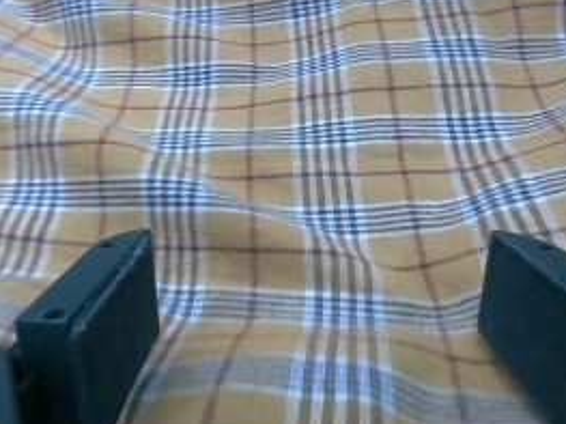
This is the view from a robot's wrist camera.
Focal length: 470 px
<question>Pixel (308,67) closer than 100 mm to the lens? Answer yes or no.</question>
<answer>No</answer>
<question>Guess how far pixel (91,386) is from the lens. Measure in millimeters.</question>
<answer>Approximately 68 mm.</answer>
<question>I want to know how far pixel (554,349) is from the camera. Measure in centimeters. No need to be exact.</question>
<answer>Depth: 8 cm.</answer>
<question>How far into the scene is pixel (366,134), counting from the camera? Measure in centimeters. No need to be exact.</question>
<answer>That's 17 cm.</answer>
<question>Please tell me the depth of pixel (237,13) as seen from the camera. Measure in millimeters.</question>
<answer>It's roughly 207 mm from the lens.</answer>
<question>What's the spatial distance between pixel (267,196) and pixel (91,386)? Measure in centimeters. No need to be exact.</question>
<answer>It comes to 9 cm.</answer>
